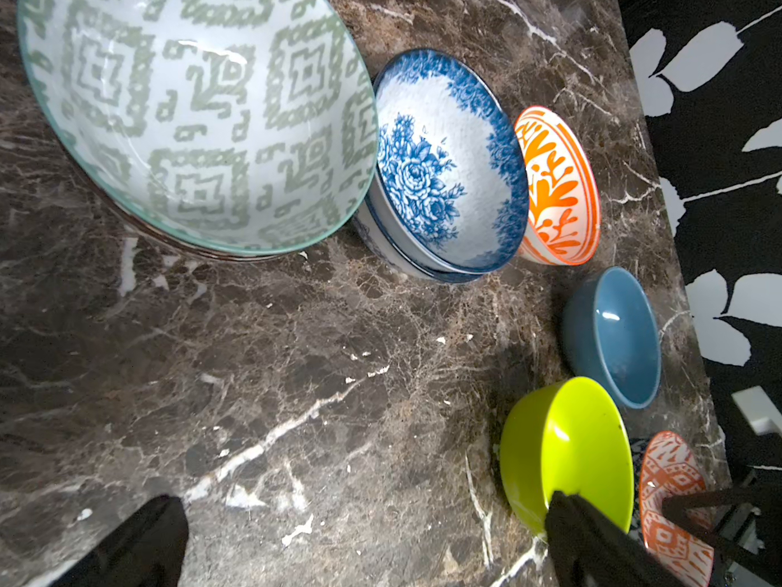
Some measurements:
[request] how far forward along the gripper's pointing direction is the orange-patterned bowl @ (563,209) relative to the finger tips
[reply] About 9.3 in.
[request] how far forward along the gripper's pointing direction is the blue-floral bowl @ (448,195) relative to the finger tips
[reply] About 7.5 in.
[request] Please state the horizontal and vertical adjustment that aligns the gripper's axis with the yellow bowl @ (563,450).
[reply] 6.2 in to the right and 5.7 in down.
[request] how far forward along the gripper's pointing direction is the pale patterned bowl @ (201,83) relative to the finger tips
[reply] About 5.1 in.
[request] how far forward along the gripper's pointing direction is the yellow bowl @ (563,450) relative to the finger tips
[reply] About 6.0 in.
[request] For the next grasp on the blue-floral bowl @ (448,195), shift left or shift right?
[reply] Right.
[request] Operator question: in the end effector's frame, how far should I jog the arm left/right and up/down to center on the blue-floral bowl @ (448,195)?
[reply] 2.2 in to the right and 1.3 in up.
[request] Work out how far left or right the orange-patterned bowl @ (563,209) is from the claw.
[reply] 6.3 in to the right.
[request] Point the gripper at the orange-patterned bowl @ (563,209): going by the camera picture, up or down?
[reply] Up.
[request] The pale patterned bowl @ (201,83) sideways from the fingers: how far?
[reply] 2.9 in to the left.
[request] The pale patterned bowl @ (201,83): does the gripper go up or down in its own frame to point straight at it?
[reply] Up.
